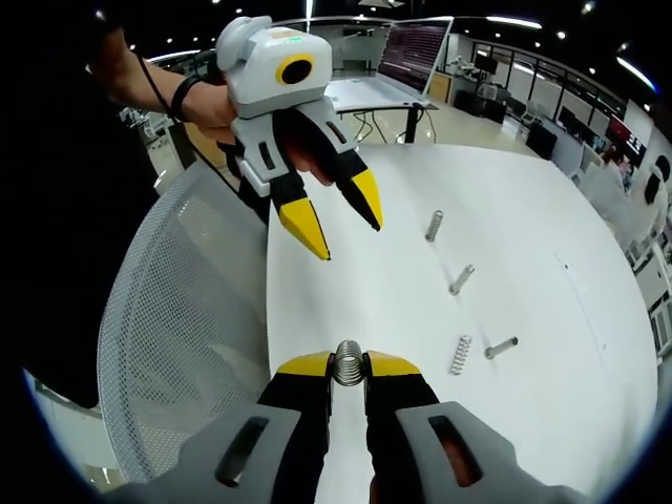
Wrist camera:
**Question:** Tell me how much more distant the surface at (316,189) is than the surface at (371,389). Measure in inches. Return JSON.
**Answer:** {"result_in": 13.9}

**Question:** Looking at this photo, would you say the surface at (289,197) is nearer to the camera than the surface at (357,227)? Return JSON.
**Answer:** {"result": true}

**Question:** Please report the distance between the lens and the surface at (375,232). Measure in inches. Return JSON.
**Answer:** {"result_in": 14.0}

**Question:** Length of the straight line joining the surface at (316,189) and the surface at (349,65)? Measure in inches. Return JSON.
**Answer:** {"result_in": 234.5}

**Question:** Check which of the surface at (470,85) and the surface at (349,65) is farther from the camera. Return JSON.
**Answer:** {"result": "surface at (349,65)"}

